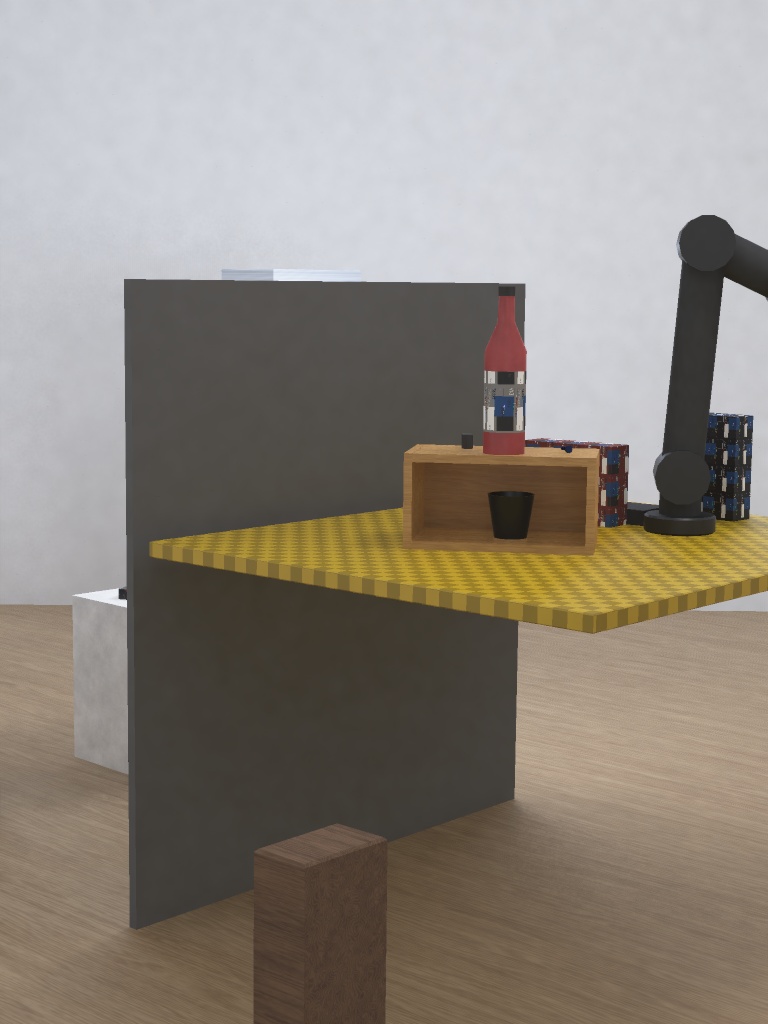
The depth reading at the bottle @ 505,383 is 3.10 meters.
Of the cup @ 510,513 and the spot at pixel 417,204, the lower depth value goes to the cup @ 510,513.
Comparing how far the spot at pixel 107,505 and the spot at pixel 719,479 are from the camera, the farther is the spot at pixel 107,505.
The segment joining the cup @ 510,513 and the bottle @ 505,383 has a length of 0.24 meters.
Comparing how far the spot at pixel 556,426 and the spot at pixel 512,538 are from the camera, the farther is the spot at pixel 556,426.
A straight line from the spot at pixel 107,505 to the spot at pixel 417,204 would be 1.63 meters long.
